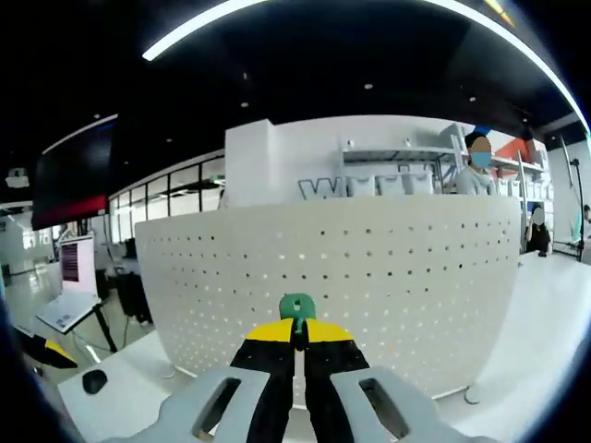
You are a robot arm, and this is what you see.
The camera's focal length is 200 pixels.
**Question:** Pixel x=146, y=256 and pixel x=407, y=248: which of them is farther from the lens?
**Answer:** pixel x=146, y=256

**Question:** What's the camera's distance to pixel x=340, y=144? (Unit: m)
**Answer:** 1.993 m

**Question:** Let me know the depth of pixel x=396, y=122. (Unit: m)
**Answer:** 2.343 m

**Question:** From this vantage point, how far off is pixel x=364, y=204? (Unit: m)
**Answer:** 0.210 m

**Question:** Tell me the distance from the viewpoint to pixel x=430, y=223. (Unit: m)
**Answer:** 0.193 m

